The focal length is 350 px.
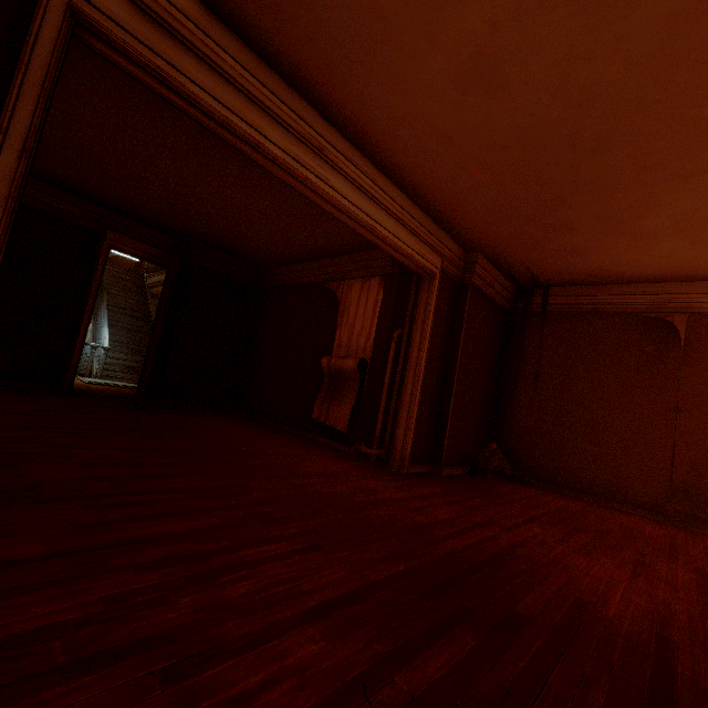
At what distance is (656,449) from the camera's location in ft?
18.6

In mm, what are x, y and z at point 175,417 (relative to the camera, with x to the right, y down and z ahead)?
(-3292, 1172, 6523)

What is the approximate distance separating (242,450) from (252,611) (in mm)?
3401

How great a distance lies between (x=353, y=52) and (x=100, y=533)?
396 centimetres

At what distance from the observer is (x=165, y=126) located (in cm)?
439

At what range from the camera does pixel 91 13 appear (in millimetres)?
2344

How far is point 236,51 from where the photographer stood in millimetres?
3020

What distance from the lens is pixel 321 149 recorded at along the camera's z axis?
3.77 meters

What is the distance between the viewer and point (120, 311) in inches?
523

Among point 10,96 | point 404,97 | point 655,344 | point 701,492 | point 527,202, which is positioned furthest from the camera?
point 655,344

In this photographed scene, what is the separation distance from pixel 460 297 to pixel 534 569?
177 inches

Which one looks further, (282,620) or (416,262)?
(416,262)

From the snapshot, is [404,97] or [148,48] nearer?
[148,48]

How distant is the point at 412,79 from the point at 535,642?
13.5 feet

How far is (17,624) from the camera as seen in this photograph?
1296mm

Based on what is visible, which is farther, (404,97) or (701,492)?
(701,492)

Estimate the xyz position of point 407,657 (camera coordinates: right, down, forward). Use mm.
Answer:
(228, 1289, 1503)

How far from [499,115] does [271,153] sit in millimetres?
2175

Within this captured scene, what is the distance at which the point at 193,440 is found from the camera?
487 centimetres

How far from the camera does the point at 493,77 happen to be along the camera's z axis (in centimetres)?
296

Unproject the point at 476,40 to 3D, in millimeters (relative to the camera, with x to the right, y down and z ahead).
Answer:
(929, -2384, 2691)

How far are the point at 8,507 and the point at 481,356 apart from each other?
652 centimetres

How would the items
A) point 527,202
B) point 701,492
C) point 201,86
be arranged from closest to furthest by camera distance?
point 201,86 < point 527,202 < point 701,492
